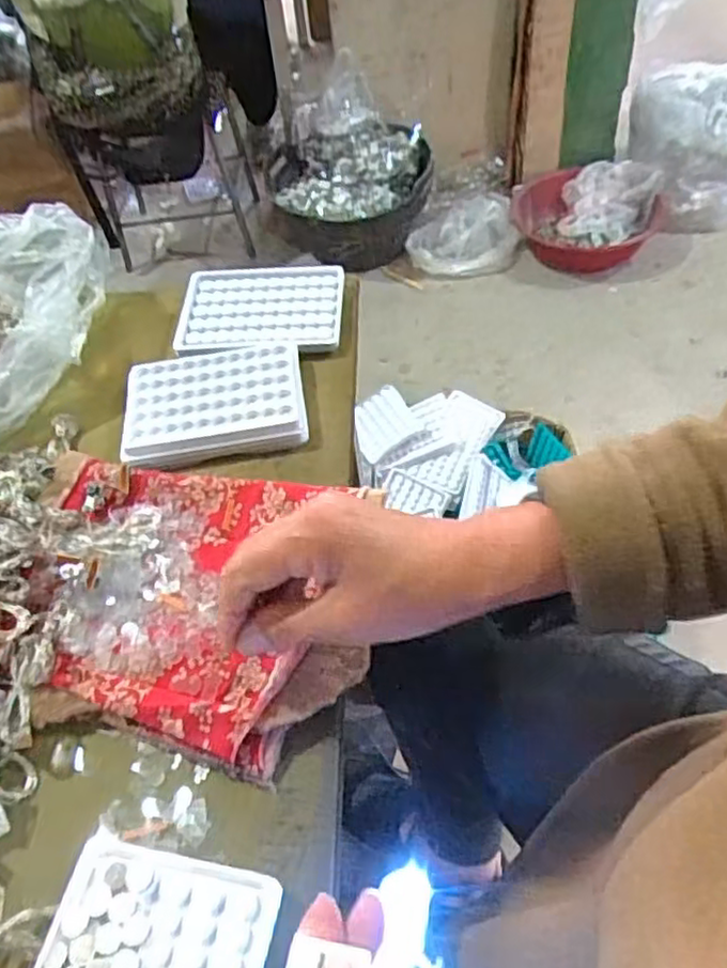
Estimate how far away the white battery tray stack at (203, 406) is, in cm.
52.0
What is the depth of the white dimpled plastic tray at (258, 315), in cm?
57.8
